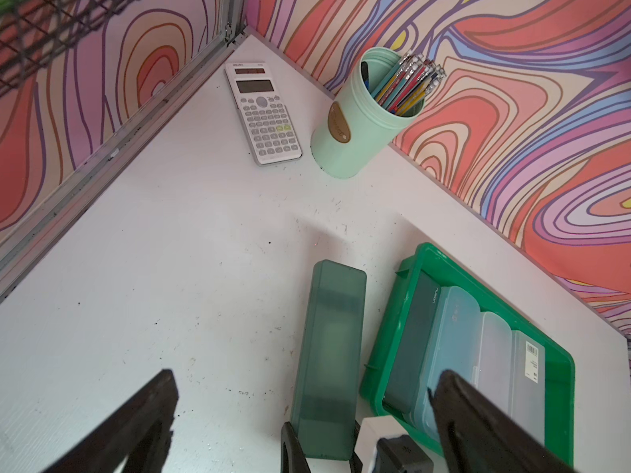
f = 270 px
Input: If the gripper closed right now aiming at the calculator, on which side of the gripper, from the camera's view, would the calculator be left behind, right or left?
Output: Left.
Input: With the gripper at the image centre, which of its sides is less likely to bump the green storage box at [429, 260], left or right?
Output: Left.
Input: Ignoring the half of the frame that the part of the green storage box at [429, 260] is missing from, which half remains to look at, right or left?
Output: Right.
